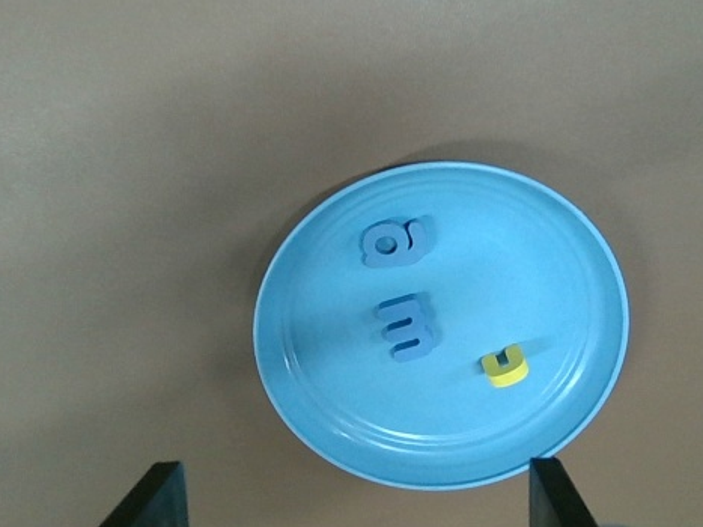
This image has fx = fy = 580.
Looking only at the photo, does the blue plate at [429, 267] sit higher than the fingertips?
yes

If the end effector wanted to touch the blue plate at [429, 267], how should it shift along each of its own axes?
right by 1.2 inches, then up by 1.4 inches, then forward by 6.2 inches

